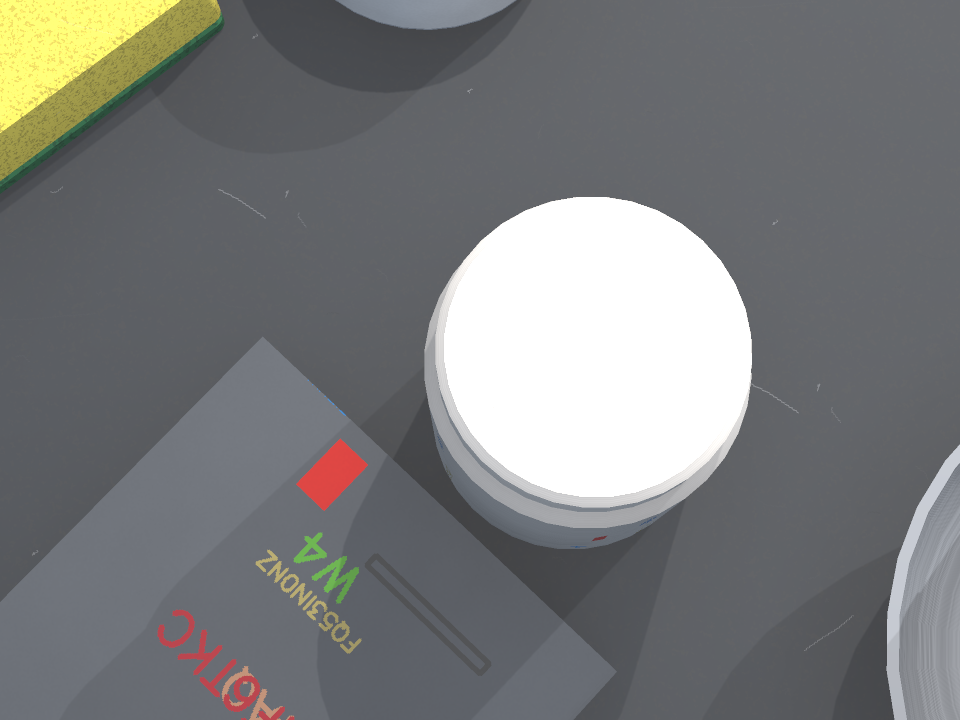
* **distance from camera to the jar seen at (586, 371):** 33.5 cm.
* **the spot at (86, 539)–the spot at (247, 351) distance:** 6.8 cm.
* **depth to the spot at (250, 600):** 40.3 cm.
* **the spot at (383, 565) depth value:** 40.4 cm.
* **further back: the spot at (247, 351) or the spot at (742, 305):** The spot at (247, 351).
